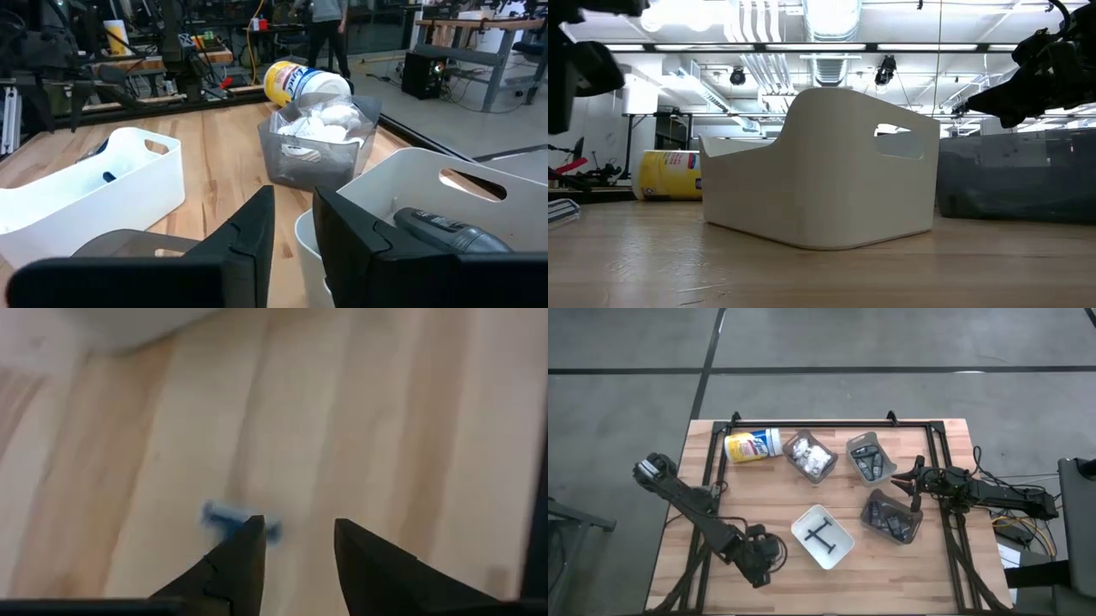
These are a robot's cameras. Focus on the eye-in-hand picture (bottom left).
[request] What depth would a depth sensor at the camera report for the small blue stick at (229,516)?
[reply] approx. 167 mm
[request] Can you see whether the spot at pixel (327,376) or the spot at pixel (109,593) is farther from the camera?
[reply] the spot at pixel (327,376)
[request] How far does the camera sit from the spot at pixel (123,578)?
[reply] approx. 158 mm
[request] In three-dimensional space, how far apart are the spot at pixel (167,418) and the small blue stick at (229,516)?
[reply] approx. 59 mm
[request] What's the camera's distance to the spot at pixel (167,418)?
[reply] approx. 169 mm
